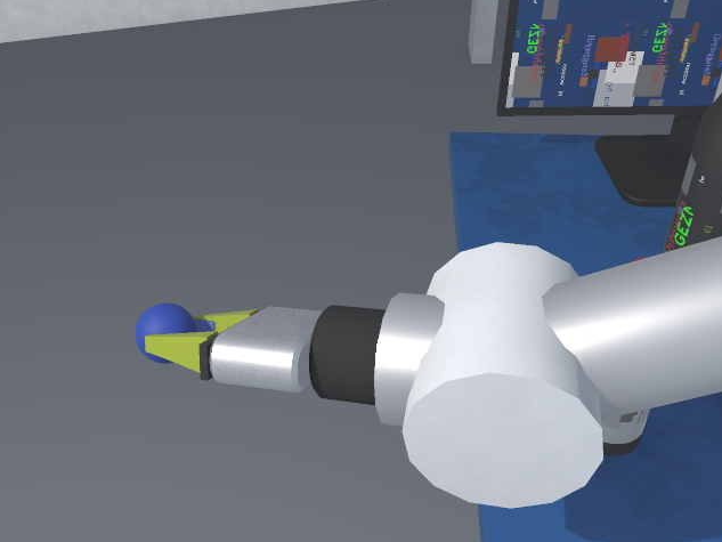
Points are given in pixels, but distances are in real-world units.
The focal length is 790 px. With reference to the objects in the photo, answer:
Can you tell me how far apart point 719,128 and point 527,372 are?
412 mm

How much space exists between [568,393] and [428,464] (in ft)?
0.32

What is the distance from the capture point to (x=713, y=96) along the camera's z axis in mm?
953

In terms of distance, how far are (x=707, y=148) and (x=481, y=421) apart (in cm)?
42.3

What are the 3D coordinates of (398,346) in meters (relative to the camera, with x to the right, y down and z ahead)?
(0.022, 0.044, 0.463)

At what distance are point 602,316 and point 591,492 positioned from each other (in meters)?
0.24

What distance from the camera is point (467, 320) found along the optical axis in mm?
449

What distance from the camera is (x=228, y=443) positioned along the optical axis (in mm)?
1631

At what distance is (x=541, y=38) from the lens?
90.5 cm

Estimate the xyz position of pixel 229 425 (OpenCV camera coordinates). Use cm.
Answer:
(-27.9, 32.7, 167.1)

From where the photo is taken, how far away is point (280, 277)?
208.4 centimetres

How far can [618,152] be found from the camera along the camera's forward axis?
1.04 m

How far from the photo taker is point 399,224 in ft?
7.51

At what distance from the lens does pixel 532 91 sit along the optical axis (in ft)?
3.10

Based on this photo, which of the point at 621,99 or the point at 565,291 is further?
the point at 621,99
